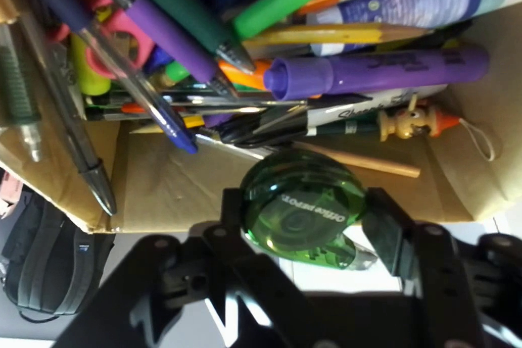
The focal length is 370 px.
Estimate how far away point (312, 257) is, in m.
0.169
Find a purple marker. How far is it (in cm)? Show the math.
Position in the image: (299, 78)
Edges: (375, 53), (377, 90)
Size in pixels = √((377 − 375)² + (90 − 53)²) = 37 px
Physical size ≈ 1.6 cm
Depth = focal length × physical size ÷ size in pixels = 370 × 1.6 ÷ 37 = 16.0 cm
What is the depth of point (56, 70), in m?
0.151
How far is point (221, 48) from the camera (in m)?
0.132
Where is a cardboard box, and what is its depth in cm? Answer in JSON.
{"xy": [169, 183], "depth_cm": 22.4}
